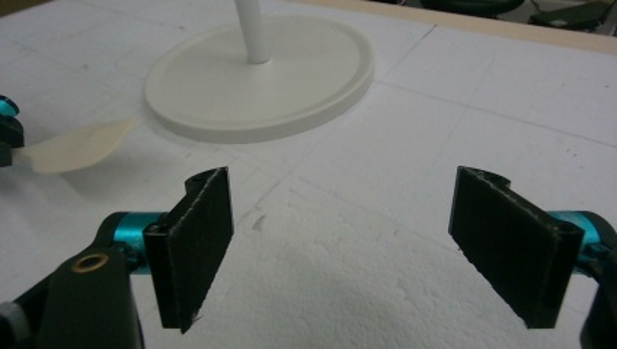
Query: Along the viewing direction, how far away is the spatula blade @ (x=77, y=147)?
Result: It's roughly 19.1 cm from the lens.
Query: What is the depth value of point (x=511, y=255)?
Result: Its depth is about 7.6 cm.
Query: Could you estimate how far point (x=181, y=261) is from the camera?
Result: Looks like 7.0 cm.
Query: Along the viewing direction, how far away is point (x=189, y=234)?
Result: About 7.5 cm from the camera.
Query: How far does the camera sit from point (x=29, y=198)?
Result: The camera is 20.7 cm from point (x=29, y=198).
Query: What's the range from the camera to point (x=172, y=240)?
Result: The camera is 6.7 cm from point (x=172, y=240).
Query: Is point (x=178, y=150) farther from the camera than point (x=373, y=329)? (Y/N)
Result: Y
